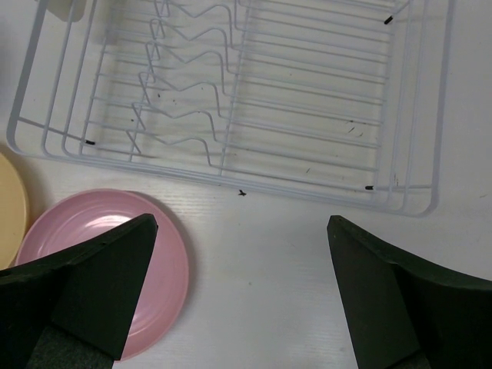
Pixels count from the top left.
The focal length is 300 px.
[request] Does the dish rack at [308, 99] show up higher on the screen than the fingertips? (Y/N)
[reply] Y
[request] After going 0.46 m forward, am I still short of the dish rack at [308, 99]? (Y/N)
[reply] N
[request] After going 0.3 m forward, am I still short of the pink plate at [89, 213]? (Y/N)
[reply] N
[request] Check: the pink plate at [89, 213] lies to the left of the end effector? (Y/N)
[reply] Y
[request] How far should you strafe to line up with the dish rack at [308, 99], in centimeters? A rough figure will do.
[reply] 8 right
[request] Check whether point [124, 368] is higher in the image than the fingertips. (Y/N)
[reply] N
